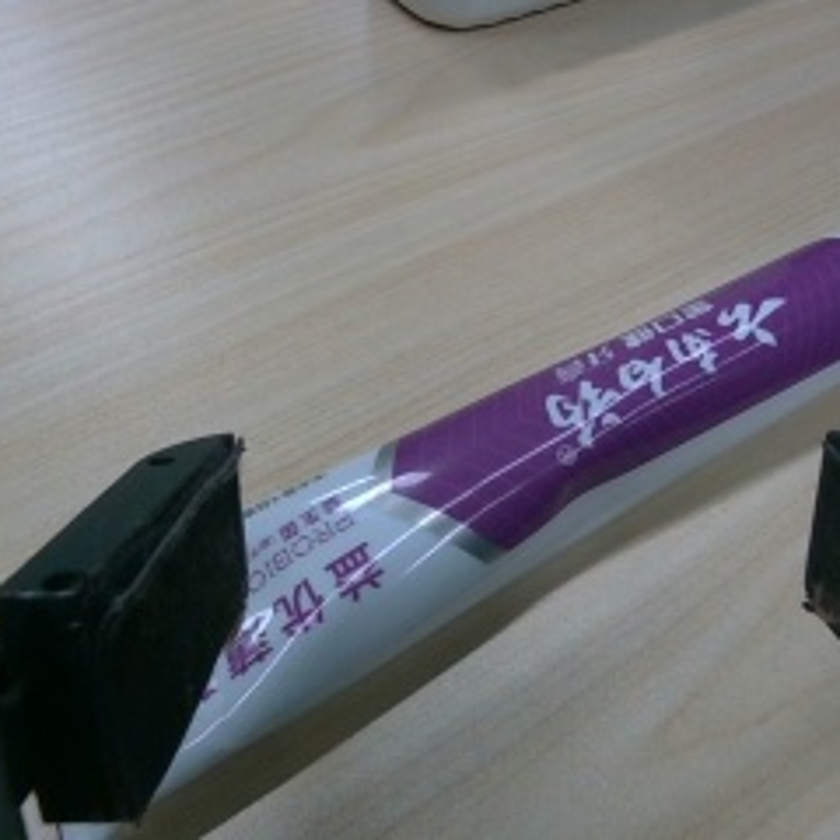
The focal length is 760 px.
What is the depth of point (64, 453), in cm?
15.6
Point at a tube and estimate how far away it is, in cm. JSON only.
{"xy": [425, 523], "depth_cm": 12.7}
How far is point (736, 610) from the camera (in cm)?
14.1
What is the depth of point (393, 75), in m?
0.250
